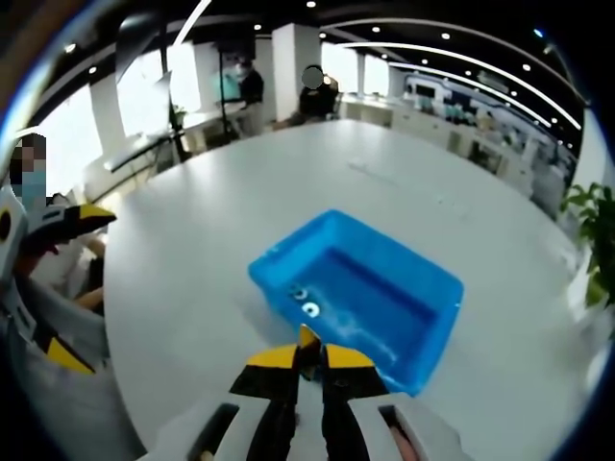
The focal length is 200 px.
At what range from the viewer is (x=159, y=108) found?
46.3cm

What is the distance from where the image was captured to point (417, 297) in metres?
0.194

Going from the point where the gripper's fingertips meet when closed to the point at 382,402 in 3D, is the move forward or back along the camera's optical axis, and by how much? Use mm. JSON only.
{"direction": "back", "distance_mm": 77}

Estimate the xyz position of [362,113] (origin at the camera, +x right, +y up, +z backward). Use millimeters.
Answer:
(787, 1939, -2501)

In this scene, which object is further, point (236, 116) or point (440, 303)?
point (236, 116)

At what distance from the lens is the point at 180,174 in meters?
0.482

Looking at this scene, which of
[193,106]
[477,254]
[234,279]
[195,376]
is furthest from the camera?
[193,106]

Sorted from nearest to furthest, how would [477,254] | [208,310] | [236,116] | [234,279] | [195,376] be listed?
[195,376], [208,310], [234,279], [477,254], [236,116]

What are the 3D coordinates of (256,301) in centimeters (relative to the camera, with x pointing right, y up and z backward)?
(-5.7, -6.1, -20.9)

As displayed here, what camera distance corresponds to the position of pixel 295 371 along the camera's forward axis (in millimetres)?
74

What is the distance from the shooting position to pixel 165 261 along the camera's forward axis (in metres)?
0.247

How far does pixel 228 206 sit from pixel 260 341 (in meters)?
0.249

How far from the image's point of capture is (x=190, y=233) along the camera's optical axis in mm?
290

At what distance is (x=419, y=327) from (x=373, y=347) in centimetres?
5.6

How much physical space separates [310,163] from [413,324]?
1.364ft

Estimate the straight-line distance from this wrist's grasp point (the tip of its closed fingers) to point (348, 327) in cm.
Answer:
7.1

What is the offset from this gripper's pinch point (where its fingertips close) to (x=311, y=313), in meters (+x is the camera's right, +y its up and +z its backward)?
(-0.002, -0.006, -0.069)

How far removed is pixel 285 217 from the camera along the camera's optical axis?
0.313 metres

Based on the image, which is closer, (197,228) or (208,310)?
(208,310)

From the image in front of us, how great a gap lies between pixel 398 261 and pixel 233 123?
2134 mm

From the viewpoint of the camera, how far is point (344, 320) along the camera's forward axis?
190 millimetres

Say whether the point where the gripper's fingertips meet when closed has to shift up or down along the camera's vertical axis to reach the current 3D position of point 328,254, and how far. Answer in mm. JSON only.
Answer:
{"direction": "up", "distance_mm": 49}

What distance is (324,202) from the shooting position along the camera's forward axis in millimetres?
343

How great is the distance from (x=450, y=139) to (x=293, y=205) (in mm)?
2371

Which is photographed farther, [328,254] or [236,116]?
[236,116]

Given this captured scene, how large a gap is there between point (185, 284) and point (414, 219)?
0.358 meters

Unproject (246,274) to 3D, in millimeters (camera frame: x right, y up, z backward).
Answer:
(-75, -35, -235)
